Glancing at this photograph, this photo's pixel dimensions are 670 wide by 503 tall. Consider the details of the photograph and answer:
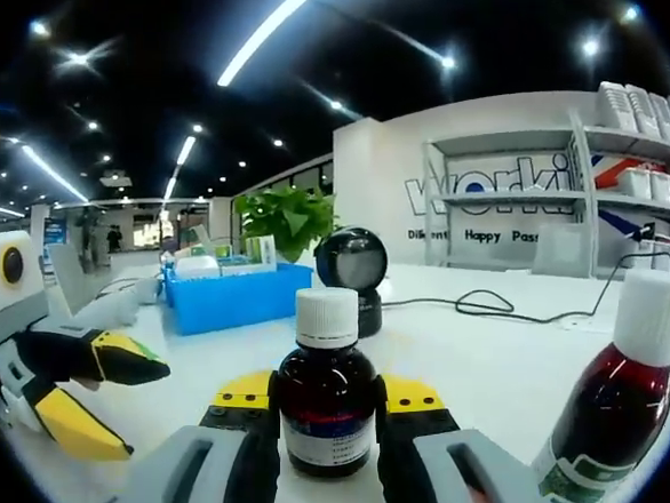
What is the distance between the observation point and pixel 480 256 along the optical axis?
2.181 meters

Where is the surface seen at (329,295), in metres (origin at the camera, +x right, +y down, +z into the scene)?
(-0.002, 0.017, 0.094)

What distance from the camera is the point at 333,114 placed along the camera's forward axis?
3.098m

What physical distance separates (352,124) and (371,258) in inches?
134.93

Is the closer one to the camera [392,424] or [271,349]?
[392,424]

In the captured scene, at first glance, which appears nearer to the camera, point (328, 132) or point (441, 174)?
point (441, 174)

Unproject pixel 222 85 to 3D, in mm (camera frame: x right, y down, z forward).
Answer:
(-1206, -1801, 1943)

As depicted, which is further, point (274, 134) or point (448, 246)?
point (274, 134)

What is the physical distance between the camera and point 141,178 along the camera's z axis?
448.1 cm

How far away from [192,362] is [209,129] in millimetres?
4143

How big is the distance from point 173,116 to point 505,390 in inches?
161.34

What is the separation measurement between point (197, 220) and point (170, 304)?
609.9 cm

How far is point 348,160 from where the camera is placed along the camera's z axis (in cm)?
326.6

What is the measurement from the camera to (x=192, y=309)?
0.902ft

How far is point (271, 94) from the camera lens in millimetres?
2566

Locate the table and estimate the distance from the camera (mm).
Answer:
[497, 370], 171 mm

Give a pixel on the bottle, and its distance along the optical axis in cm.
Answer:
[327, 417], 8.0 cm

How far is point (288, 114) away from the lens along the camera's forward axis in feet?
10.117

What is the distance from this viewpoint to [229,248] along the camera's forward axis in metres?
0.630
